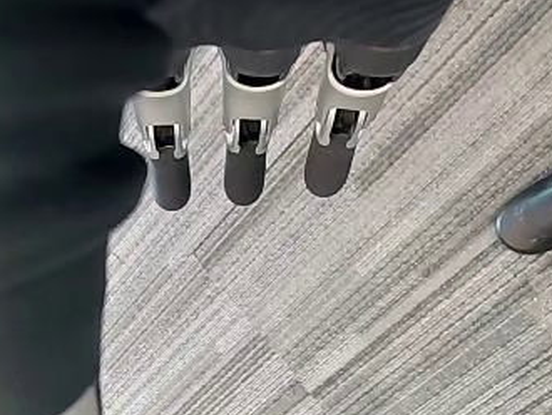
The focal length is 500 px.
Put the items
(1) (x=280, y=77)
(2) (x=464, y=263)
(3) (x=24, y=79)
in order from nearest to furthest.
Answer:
(3) (x=24, y=79) → (1) (x=280, y=77) → (2) (x=464, y=263)

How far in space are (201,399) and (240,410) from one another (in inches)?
2.34

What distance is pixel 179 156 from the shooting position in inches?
6.43

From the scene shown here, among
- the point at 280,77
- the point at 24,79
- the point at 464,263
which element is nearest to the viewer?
the point at 24,79

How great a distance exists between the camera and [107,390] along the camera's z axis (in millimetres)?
744

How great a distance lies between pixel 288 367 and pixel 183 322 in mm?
162

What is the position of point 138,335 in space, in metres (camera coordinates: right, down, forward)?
(-0.206, 0.192, 0.722)

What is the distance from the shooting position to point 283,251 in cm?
64.3

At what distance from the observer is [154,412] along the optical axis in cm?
71.5

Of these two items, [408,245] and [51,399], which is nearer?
[51,399]

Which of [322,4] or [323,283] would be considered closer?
[322,4]

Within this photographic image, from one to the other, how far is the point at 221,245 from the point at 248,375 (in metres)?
0.179

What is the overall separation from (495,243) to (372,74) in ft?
1.609

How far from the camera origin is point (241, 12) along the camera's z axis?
0.078 m

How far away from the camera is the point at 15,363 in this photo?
0.054 meters

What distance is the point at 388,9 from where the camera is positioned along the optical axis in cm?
8.5

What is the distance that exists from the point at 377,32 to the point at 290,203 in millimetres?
547

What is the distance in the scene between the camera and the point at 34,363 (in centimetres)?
5.6

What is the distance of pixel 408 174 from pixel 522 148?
11.1cm

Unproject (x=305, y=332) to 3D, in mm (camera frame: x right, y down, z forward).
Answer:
(36, 158, 637)

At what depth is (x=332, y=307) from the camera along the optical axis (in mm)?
625

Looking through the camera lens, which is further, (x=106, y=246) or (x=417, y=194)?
(x=417, y=194)

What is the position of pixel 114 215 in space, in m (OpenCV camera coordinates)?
(-0.019, 0.001, 0.058)
